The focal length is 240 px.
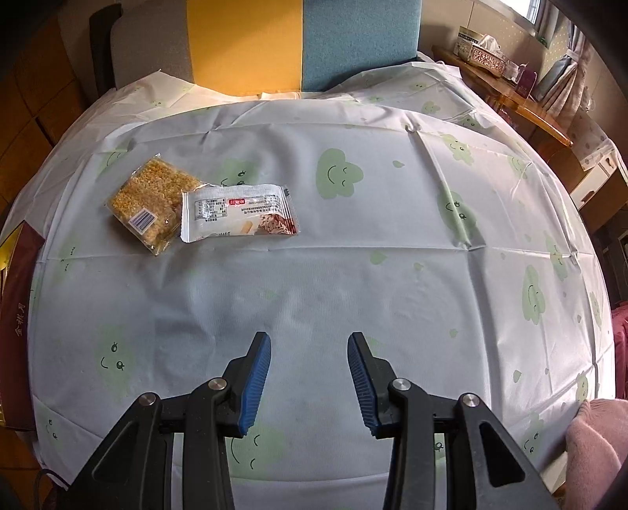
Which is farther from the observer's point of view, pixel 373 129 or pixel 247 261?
pixel 373 129

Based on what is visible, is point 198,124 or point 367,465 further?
point 198,124

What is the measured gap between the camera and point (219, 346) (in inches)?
5.92

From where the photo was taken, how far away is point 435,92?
40.8 centimetres

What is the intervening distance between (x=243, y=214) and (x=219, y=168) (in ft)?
0.274

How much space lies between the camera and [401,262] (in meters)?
0.179

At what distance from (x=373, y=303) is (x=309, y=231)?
7.4 centimetres

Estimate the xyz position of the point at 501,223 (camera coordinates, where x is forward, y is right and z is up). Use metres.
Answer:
(0.198, 0.212, 0.055)

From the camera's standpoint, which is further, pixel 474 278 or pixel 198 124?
pixel 198 124

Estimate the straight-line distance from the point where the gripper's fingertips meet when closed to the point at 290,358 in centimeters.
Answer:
3.0

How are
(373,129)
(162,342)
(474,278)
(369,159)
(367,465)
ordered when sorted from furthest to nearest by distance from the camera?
1. (373,129)
2. (369,159)
3. (474,278)
4. (162,342)
5. (367,465)

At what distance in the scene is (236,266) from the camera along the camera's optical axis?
0.175m

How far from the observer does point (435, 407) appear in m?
0.067

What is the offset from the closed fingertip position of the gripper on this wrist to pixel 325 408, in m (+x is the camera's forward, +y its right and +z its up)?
(0.007, 0.010, -0.049)

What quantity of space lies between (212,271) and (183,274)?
2.5 cm

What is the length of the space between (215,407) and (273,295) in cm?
10.4

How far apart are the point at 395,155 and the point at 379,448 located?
26.9cm

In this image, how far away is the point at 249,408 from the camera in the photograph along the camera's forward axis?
7.3 cm

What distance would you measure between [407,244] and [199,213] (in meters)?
0.166

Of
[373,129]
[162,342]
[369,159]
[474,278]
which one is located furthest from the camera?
[373,129]

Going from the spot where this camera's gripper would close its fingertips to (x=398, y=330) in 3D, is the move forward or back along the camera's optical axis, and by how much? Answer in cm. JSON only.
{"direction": "forward", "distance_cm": 2.8}

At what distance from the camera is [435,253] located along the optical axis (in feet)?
0.599

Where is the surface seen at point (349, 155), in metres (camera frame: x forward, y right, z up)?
(0.225, 0.042, 0.122)

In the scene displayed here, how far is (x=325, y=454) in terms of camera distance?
0.122 meters

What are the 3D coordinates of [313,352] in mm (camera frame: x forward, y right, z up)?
(151, 3, -51)

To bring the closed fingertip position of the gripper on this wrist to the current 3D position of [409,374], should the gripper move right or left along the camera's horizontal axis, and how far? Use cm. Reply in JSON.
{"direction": "right", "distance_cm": 6.8}

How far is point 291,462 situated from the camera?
0.390 feet
